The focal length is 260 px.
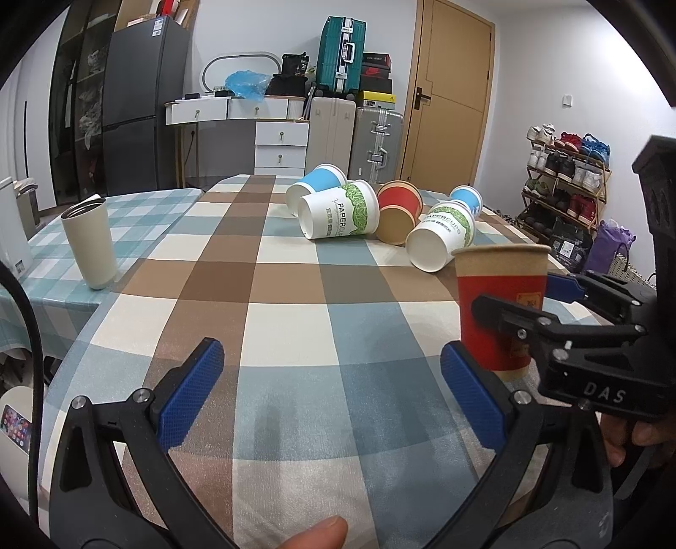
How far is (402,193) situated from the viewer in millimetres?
381

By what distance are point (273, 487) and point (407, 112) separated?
2.872 metres

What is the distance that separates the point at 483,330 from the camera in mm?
127

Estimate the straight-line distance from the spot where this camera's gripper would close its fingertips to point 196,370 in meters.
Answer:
0.070

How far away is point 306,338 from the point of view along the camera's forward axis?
209mm

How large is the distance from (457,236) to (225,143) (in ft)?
7.492

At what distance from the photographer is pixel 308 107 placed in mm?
1566

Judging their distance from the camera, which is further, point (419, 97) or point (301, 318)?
point (419, 97)

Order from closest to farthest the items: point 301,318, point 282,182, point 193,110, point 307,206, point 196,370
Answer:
point 196,370, point 301,318, point 307,206, point 282,182, point 193,110

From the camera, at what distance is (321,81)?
1.504m

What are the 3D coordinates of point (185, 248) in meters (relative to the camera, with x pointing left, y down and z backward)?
(0.198, -0.027, -0.310)

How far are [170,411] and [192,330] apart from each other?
0.155 meters

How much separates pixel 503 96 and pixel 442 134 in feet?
3.712

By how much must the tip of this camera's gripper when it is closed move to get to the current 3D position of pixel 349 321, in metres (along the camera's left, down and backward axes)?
(-0.016, 0.013, -0.102)

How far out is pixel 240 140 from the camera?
199.3 centimetres

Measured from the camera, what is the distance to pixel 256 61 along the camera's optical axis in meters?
1.593

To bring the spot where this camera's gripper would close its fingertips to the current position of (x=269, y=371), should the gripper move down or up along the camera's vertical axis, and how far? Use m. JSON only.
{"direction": "down", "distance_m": 0.041}

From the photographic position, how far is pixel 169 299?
226 mm

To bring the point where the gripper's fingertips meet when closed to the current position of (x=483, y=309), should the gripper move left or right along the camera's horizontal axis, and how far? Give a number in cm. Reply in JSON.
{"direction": "right", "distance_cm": 8.5}

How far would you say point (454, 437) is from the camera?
0.137 metres

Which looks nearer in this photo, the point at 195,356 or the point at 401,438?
the point at 195,356

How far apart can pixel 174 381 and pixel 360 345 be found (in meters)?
0.160

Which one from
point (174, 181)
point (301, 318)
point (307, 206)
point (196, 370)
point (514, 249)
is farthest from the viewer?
point (174, 181)

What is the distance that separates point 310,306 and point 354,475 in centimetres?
15.7

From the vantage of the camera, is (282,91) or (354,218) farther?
(282,91)

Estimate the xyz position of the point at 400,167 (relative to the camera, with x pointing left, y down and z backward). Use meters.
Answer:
(-0.715, -1.073, -2.533)

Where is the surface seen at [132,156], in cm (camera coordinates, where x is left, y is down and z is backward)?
(157.6, -88.7, -145.6)
